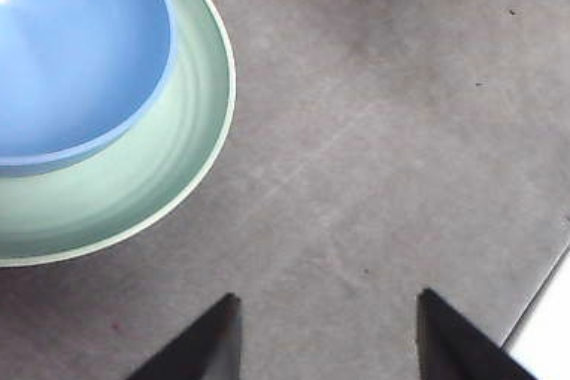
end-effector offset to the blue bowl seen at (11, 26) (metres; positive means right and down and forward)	[-0.151, -0.014, +0.214]
